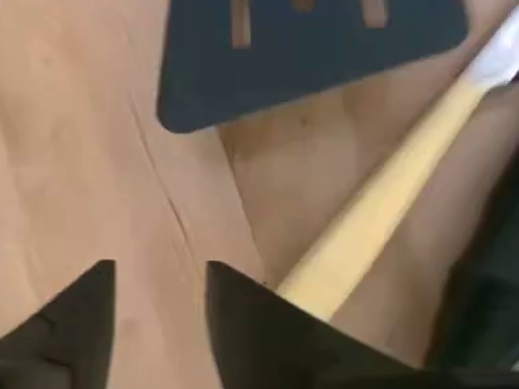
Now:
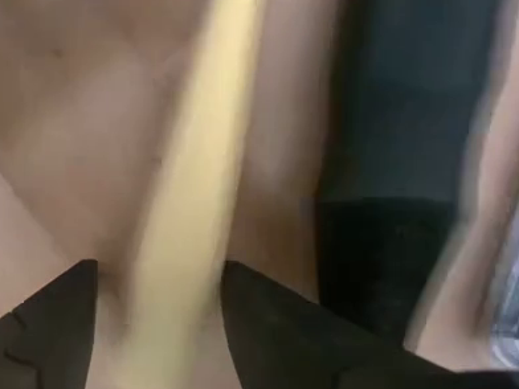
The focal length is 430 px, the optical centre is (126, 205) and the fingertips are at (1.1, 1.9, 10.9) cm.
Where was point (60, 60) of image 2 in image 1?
[303, 125]
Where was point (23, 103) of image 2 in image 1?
[268, 143]
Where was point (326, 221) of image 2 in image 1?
[461, 282]
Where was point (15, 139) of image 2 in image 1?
[253, 162]
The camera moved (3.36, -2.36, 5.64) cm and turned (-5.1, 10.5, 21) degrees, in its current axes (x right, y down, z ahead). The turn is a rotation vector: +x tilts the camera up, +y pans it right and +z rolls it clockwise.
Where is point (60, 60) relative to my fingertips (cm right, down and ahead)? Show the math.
Match in image 1: (303, 125)
Lens distortion: small
Without the rotation = (303, 125) rotated by (5.1, -10.5, -21) degrees = (176, 47)
Shift in x = 176 - 60 = 116 px
Pixels from centre = 176 - 126 = 50 px
Depth = (focal length · move right - pixels from centre · move ahead) / shift = (430 · 3.36 - 50 · 5.64) / 116 = (1444.8 - 282) / 116 = 1162.8 / 116 = 10.0 cm
Right of the camera = (x - centre x) · depth / focal length = (60 - 126) · 10.0 / 430 = -1.5 cm
Down from the camera = (y - centre y) · depth / focal length = (60 - 205) · 10.0 / 430 = -3.4 cm
From the fingertips = (right, down, depth) - fingertips = (-1.5, -3.4, 10.0) - (1.1, 1.9, 10.9) = (-2.6, -5.3, -0.9) cm
If I closed now, would that point be between the fingertips? no
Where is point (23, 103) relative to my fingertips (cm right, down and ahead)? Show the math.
Match in image 1: (268, 143)
Lens distortion: small
Without the rotation = (268, 143) rotated by (5.1, -10.5, -21) degrees = (151, 75)
Shift in x = 151 - 23 = 128 px
Pixels from centre = 151 - 126 = 25 px
Depth = (focal length · move right - pixels from centre · move ahead) / shift = (430 · 3.36 - 25 · 5.64) / 128 = (1444.8 - 141) / 128 = 1303.8 / 128 = 10.2 cm
Right of the camera = (x - centre x) · depth / focal length = (23 - 126) · 10.2 / 430 = -2.4 cm
Down from the camera = (y - centre y) · depth / focal length = (103 - 205) · 10.2 / 430 = -2.4 cm
From the fingertips = (right, down, depth) - fingertips = (-2.4, -2.4, 10.2) - (1.1, 1.9, 10.9) = (-3.5, -4.3, -0.7) cm
If I closed now, would that point be between the fingertips? no
